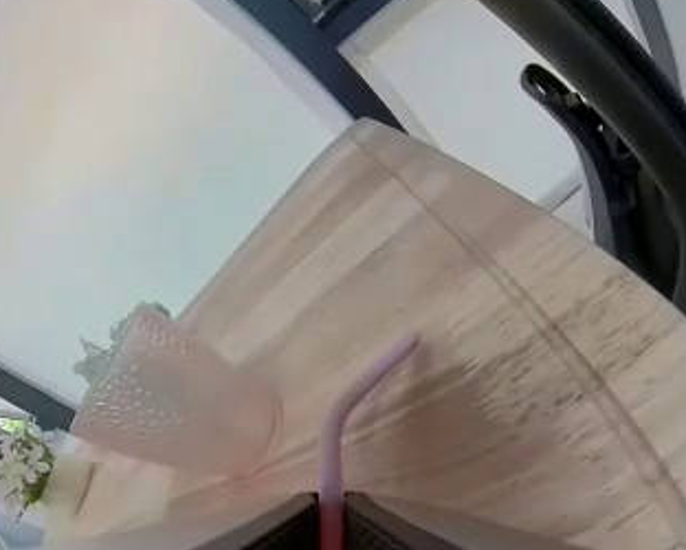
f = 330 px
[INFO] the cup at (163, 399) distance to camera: 14 cm
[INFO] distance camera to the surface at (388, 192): 27 cm
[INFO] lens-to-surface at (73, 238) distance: 85 cm
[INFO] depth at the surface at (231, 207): 91 cm
